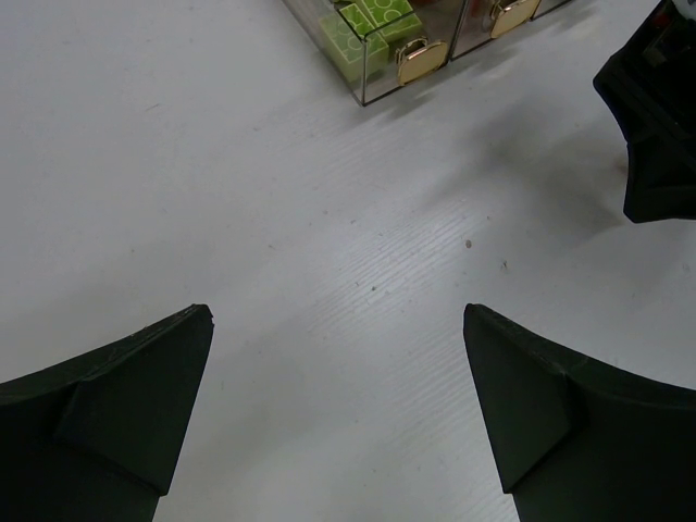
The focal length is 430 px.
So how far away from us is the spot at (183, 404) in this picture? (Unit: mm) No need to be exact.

Around 127 millimetres

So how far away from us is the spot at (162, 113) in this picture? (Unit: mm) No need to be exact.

Around 316 millimetres

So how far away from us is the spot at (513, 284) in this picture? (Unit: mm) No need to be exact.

Around 276 millimetres

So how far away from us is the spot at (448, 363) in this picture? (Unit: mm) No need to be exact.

Around 260 millimetres

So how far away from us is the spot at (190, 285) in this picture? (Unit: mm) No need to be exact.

Around 276 millimetres

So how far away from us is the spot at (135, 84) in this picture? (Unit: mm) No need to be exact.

Around 324 millimetres

